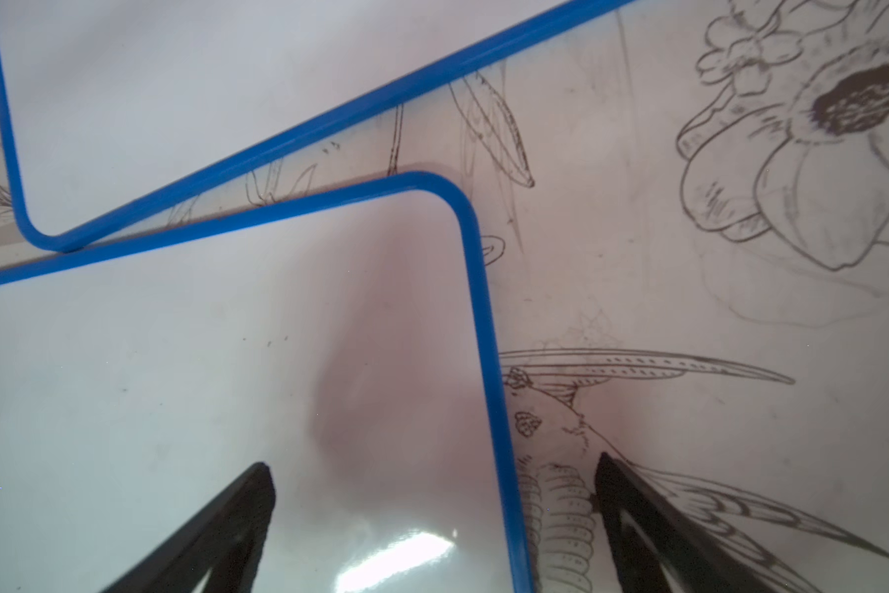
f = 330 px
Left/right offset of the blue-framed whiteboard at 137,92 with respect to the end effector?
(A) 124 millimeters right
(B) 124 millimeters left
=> (B) 124 millimeters left
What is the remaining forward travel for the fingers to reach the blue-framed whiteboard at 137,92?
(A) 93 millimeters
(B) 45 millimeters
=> (A) 93 millimeters
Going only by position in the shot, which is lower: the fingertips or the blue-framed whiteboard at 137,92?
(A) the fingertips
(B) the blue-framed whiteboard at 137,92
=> (A) the fingertips
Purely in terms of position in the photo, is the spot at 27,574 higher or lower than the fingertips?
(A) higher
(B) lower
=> (B) lower
